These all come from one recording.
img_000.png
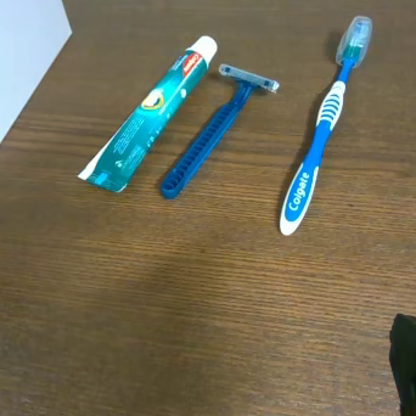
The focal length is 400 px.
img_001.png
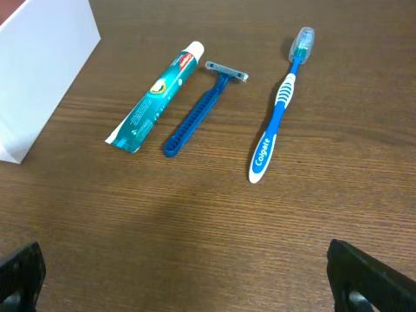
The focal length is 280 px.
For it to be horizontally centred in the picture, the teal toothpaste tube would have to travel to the right.
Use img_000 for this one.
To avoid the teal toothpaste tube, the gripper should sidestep right.
